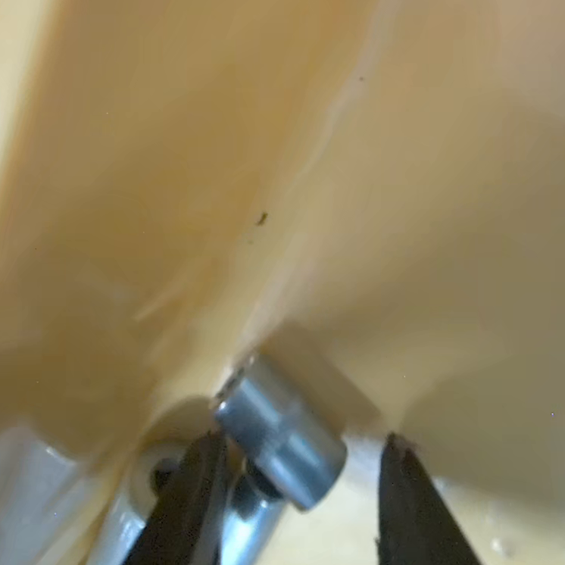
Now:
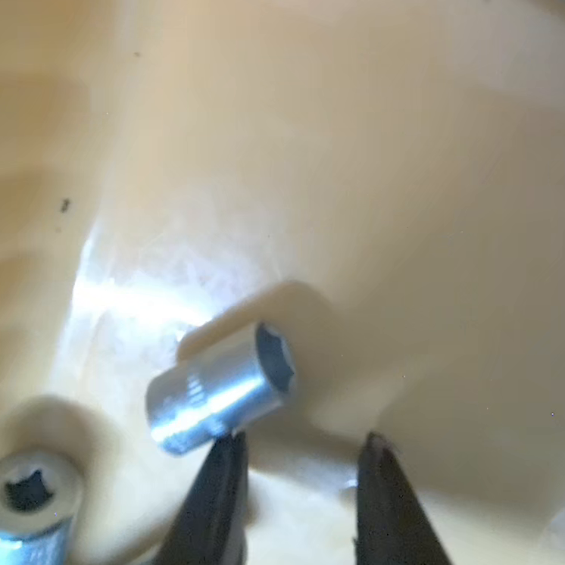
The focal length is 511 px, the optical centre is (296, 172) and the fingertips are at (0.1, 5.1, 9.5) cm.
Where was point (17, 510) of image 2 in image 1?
[156, 492]
